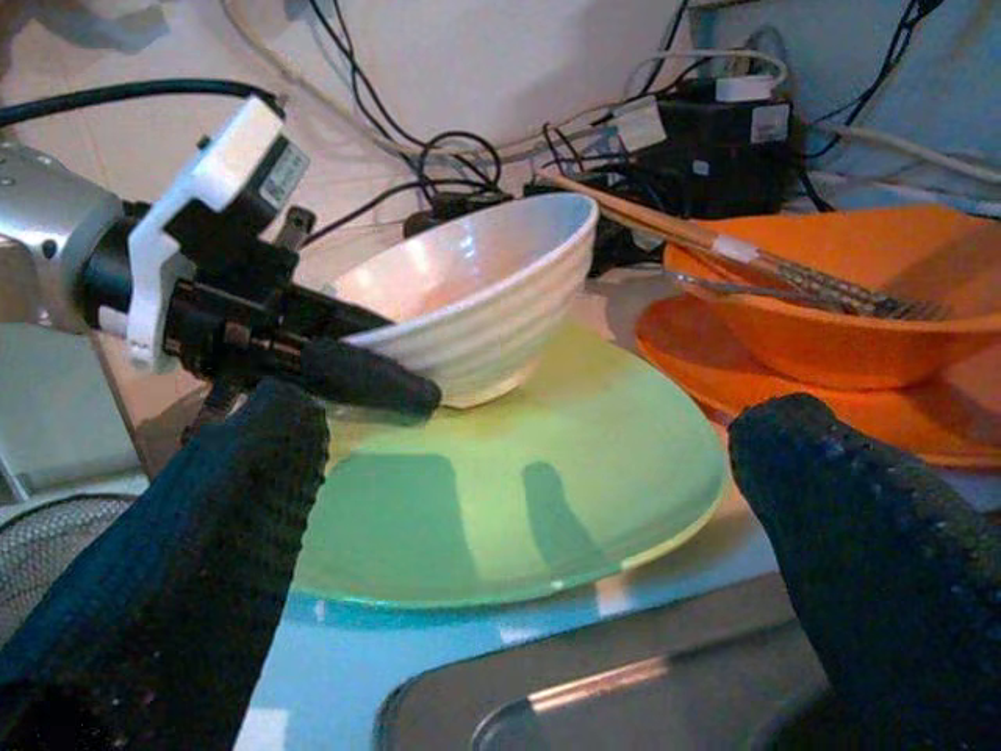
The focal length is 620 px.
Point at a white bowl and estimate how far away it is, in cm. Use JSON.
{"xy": [435, 282], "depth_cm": 36.9}
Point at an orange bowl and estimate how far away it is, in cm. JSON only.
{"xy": [936, 254], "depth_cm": 35.1}
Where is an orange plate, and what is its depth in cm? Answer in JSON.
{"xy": [943, 418], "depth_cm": 27.5}
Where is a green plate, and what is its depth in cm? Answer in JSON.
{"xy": [540, 492], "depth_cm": 25.3}
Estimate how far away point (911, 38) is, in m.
0.490
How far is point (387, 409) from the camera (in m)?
0.254
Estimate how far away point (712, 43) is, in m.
0.718
